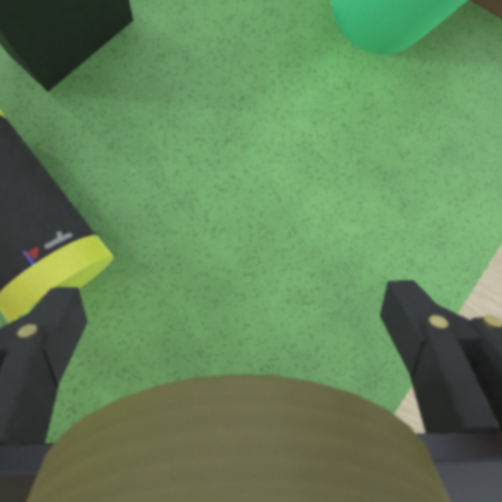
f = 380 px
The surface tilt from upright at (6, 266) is 77°.
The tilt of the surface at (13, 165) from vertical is 43°.
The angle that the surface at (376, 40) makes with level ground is 83°.
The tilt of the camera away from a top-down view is 10°.
